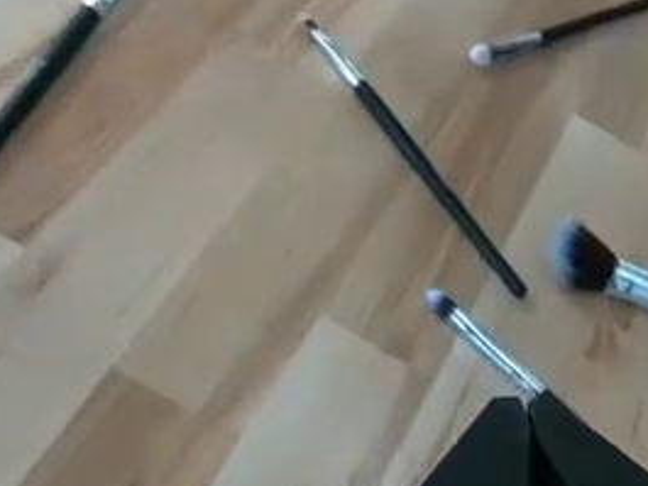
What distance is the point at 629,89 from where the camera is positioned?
0.347 metres

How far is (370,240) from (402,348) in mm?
42

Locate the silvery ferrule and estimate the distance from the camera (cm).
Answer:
[512,372], 26.5 cm

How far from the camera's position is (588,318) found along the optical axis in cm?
28.2

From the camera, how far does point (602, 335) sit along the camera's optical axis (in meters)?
0.280

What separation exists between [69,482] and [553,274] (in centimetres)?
17.6

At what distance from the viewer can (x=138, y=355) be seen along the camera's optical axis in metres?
0.251

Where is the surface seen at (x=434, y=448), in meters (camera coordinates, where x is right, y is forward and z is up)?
(0.035, 0.248, -0.066)

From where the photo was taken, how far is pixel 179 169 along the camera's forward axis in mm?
286

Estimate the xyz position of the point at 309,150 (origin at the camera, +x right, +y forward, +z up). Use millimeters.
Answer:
(-4, 300, 34)

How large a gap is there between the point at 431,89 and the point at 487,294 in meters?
0.093

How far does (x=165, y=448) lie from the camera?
0.237 m

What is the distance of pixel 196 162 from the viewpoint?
289mm

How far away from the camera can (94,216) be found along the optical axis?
272 millimetres

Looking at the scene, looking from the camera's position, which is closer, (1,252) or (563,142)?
(1,252)

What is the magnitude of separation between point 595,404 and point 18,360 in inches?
7.26

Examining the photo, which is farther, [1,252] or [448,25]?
[448,25]

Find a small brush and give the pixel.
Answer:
[478, 338]

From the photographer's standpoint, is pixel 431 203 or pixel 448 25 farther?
pixel 448 25
